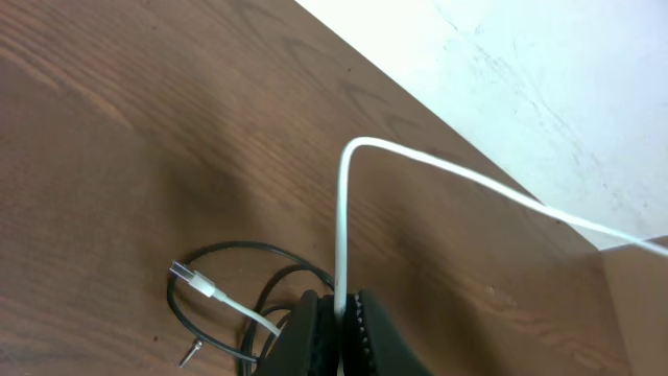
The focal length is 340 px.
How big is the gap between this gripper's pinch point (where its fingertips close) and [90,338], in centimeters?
24.2

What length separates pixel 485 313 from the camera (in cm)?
52.9

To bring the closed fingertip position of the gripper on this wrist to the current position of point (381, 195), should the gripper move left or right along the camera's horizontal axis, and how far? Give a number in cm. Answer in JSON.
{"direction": "right", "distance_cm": 6.5}

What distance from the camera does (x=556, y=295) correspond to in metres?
0.691

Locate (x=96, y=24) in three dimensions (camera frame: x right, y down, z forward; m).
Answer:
(-0.236, -0.161, 0.330)

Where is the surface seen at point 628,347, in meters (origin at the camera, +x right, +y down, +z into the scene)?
(0.690, 0.374, 0.793)

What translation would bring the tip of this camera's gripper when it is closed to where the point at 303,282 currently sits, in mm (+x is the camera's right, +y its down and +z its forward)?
(-35, 66, 266)

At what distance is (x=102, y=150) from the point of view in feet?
0.958

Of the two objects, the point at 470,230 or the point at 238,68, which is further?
the point at 470,230

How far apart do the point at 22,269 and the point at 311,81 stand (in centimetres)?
37.6

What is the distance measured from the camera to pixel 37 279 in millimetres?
237

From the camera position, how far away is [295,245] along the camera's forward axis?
0.372 metres

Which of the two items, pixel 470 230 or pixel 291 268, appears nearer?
pixel 291 268

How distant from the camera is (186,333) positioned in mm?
279

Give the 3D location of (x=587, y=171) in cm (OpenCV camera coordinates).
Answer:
(53.6, -3.6, 71.8)

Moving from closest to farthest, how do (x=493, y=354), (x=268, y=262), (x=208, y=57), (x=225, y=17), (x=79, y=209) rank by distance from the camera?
(x=79, y=209) < (x=268, y=262) < (x=208, y=57) < (x=225, y=17) < (x=493, y=354)

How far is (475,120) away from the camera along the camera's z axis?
2.174 ft

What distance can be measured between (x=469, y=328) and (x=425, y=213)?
0.178m

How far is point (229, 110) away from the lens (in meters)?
0.386

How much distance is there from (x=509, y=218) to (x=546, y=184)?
165mm

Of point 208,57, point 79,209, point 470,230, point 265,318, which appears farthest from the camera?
point 470,230

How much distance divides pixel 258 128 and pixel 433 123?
1.242ft

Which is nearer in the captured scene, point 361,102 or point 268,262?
point 268,262

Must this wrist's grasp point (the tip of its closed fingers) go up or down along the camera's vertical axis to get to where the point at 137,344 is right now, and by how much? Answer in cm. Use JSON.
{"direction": "down", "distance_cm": 8.5}

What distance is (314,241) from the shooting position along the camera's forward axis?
388 millimetres

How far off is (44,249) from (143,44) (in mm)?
222

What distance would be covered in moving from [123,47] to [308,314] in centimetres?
37.5
